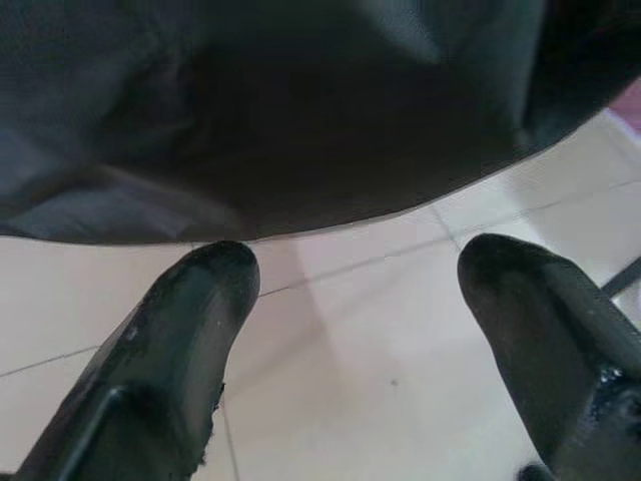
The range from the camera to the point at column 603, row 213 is 84.6 cm.
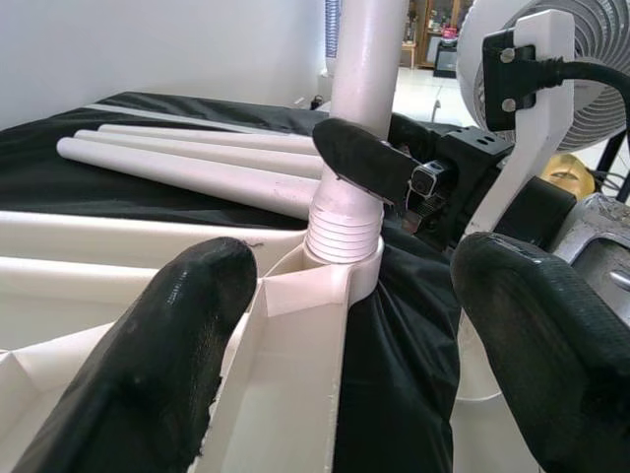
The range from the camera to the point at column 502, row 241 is 8.6 cm.
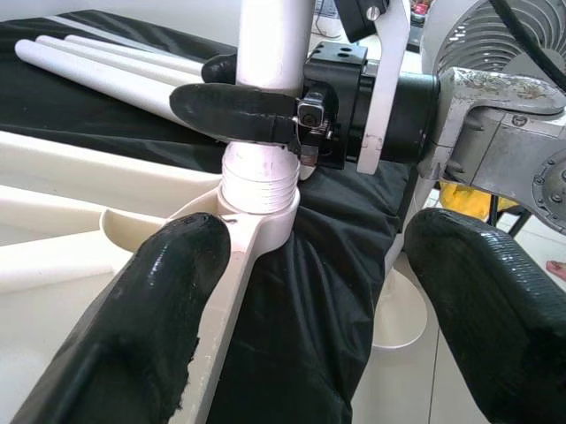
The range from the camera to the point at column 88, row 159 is 26.3 cm.
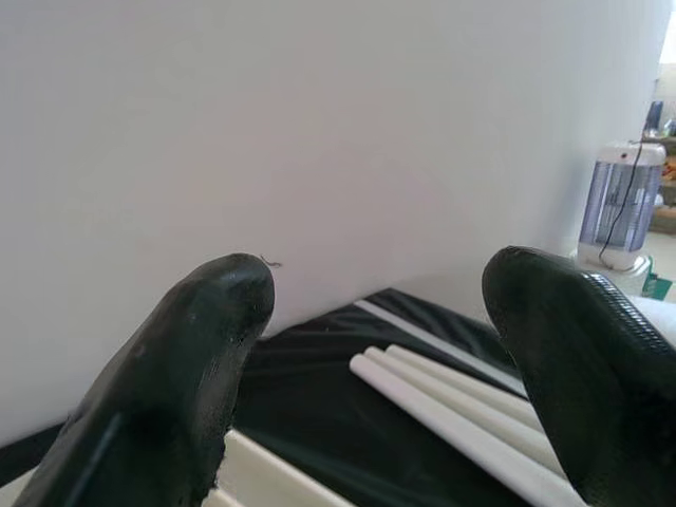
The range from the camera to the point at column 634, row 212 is 118.6 cm.
